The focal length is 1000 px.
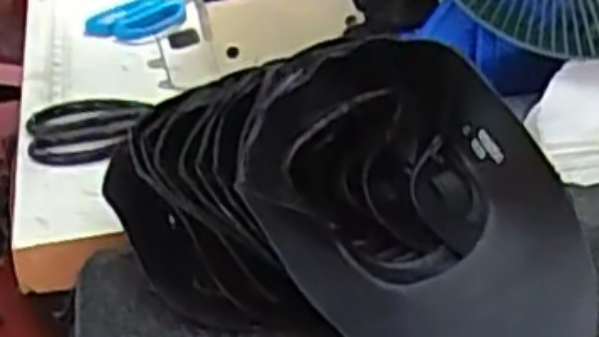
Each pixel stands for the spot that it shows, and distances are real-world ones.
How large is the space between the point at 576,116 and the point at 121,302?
0.329 metres

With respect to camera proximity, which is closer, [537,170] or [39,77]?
[537,170]

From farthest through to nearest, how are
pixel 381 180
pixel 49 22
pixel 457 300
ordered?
pixel 49 22 > pixel 381 180 > pixel 457 300

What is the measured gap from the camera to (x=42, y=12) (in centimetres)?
129.2

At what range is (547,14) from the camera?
73.3 centimetres

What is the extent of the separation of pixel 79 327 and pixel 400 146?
0.219 metres

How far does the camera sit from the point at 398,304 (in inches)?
21.14

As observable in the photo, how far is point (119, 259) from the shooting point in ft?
2.144

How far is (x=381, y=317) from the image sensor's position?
532 millimetres

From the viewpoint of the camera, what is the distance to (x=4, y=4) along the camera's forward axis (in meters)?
2.352

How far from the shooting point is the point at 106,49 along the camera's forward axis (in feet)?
3.768

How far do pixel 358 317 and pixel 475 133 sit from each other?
12.2cm

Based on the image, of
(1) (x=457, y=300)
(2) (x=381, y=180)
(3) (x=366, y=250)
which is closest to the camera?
(1) (x=457, y=300)

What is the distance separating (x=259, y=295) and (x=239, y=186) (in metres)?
0.062

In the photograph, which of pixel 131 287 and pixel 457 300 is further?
pixel 131 287

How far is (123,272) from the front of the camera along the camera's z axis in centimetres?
64.2

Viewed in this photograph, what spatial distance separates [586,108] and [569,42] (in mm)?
67

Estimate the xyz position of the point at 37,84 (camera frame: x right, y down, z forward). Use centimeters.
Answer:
(-26.1, -8.4, 104.6)

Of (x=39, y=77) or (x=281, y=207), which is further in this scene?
(x=39, y=77)

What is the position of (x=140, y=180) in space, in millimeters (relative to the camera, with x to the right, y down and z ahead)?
(-96, 7, 625)

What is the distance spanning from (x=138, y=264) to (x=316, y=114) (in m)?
0.144

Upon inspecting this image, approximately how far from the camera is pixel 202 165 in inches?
23.37

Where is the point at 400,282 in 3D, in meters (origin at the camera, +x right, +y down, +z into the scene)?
(0.056, 0.063, 0.551)
